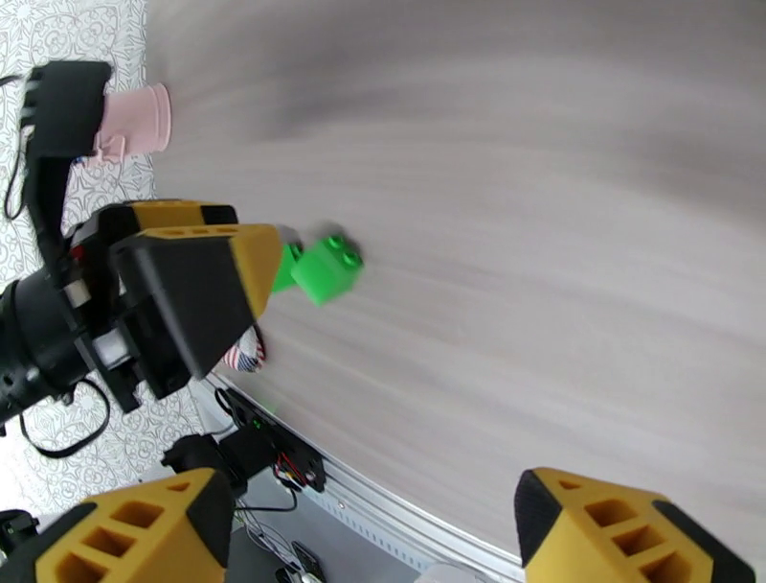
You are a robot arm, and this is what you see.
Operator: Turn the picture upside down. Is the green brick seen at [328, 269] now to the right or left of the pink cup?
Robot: left
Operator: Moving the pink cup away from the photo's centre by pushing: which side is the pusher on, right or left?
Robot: right
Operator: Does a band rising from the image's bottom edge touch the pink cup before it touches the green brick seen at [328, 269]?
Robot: no
